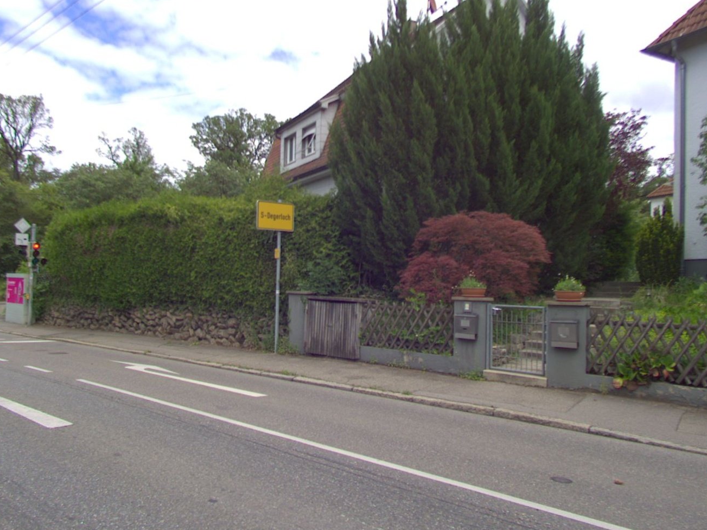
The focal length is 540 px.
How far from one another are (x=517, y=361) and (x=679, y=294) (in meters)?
4.85

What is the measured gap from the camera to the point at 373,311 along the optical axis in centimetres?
1092

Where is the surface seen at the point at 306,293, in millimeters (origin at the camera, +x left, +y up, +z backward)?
(1021, -588, -11477)

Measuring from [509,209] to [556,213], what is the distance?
1761 millimetres

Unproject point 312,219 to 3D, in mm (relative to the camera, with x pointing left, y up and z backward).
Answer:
(932, 1002, -12230)

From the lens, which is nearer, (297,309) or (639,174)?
(297,309)

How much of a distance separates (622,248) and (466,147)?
7088 millimetres

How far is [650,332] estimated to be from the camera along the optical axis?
31.2 ft

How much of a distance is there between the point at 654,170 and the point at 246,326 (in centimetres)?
1155

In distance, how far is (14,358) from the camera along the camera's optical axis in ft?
33.8

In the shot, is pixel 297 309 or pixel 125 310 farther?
pixel 125 310

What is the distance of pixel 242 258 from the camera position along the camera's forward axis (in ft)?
40.8

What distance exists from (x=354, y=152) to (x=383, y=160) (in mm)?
649

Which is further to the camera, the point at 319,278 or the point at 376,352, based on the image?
the point at 319,278

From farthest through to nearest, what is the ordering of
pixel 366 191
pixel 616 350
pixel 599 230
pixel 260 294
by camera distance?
pixel 599 230 > pixel 260 294 > pixel 366 191 > pixel 616 350

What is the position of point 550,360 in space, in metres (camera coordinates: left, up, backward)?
(-3.00, -1.43, -8.68)

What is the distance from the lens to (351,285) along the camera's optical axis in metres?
12.1

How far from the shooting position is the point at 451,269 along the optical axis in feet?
41.2

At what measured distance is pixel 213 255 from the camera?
42.8 feet

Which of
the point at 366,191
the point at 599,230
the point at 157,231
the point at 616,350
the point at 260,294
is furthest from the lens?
the point at 599,230

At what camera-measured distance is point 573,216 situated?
1320cm

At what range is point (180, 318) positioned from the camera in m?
14.3

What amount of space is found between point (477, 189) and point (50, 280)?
51.4ft
